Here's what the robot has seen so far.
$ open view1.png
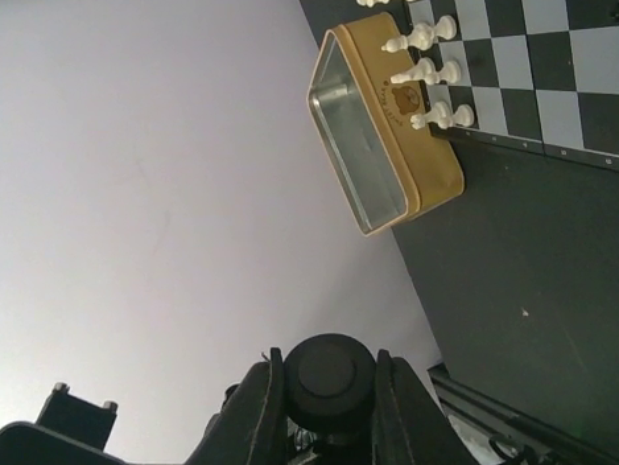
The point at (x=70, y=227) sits 0.696 m from the camera.
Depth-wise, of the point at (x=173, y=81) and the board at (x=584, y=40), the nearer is the board at (x=584, y=40).
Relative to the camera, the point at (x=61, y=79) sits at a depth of 0.706 m.
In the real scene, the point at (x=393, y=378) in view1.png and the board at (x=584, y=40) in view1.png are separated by 0.234 m, point to point.
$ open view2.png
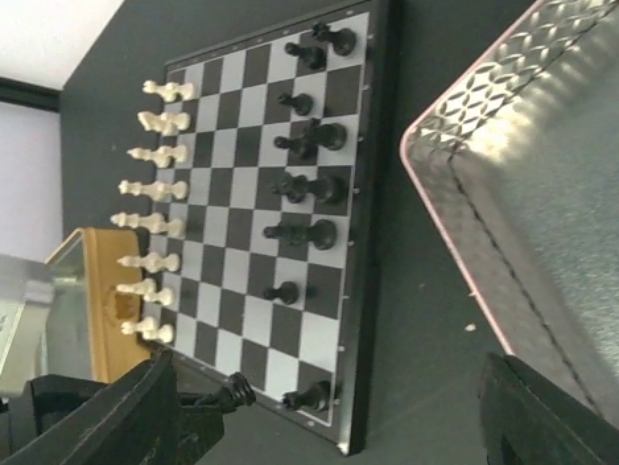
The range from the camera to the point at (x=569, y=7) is 0.208 m.
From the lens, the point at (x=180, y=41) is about 0.521 m away.
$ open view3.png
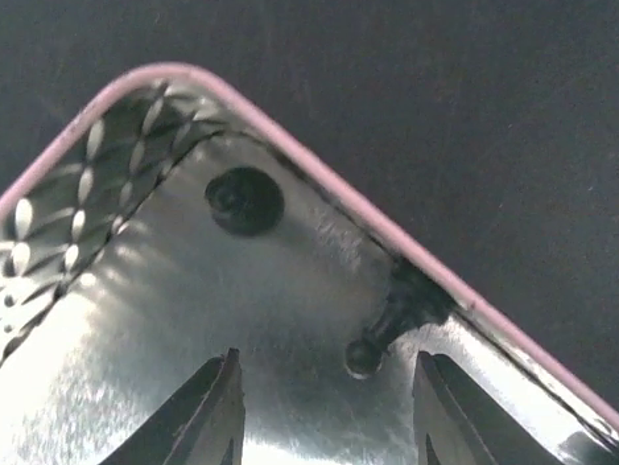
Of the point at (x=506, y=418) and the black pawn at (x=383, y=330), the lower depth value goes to the point at (x=506, y=418).
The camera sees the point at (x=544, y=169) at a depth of 0.119 m.
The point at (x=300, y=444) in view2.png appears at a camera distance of 0.358 m.
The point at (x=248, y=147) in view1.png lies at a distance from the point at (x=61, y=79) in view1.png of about 0.275 m.
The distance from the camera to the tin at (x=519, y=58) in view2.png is 0.227 m.
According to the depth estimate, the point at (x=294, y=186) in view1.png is 0.739 m from the camera.
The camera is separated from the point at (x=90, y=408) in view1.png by 0.169 m.
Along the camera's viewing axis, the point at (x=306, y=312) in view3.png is 0.119 m out.
